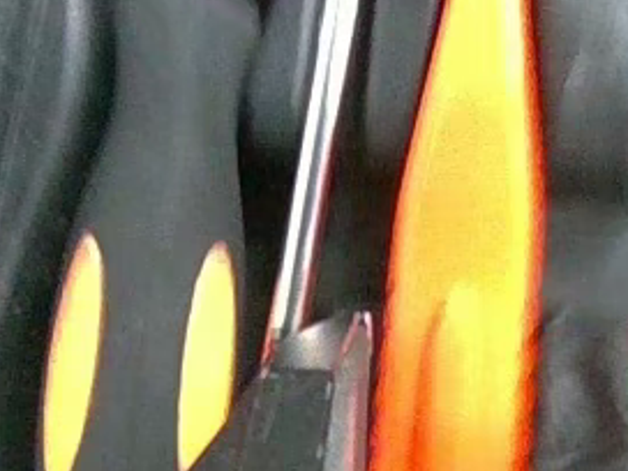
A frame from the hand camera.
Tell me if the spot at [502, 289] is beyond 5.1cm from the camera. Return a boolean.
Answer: true
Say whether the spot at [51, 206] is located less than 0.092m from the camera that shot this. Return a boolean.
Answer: false
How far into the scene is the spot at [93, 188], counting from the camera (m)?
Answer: 0.117m
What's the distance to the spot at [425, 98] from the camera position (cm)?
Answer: 11.6cm
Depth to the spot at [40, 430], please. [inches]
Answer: 4.3in
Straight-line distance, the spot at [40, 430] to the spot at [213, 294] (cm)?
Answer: 2.5cm
